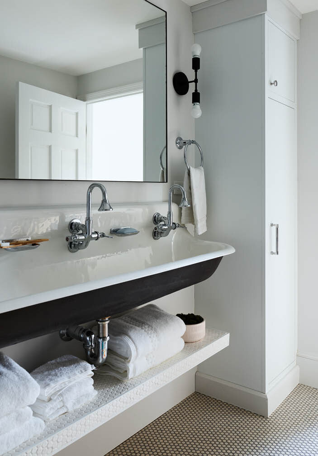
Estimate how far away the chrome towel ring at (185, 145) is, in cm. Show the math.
Opposite edges: (177, 137), (202, 166)
Physical span ≈ 21.7 cm
Span in pixels = √((202 − 177)² + (166 − 137)²) = 38 px
Focal length ≈ 390 px
Distance from the camera = focal length × physical span ÷ span in pixels = 390 × 21.7 ÷ 38 = 222.7 cm
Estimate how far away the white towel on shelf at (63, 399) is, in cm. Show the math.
Opposite edges: (34, 414), (94, 387)
Physical span ≈ 20.8 cm
Span in pixels = √((94 − 34)² + (414 − 387)²) = 66 px
Distance from the camera = focal length × physical span ÷ span in pixels = 390 × 20.8 ÷ 66 = 122.9 cm
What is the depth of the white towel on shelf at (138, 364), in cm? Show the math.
Opposite edges: (99, 367), (177, 353)
Physical span ≈ 30.0 cm
Span in pixels = √((177 − 99)² + (367 − 353)²) = 79 px
Distance from the camera = focal length × physical span ÷ span in pixels = 390 × 30.0 ÷ 79 = 148.1 cm
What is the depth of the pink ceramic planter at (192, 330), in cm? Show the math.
Opposite edges: (204, 320), (185, 342)
Physical span ≈ 14.3 cm
Span in pixels = √((204 − 185)² + (342 − 320)²) = 29 px
Distance from the camera = focal length × physical span ÷ span in pixels = 390 × 14.3 ÷ 29 = 192.3 cm
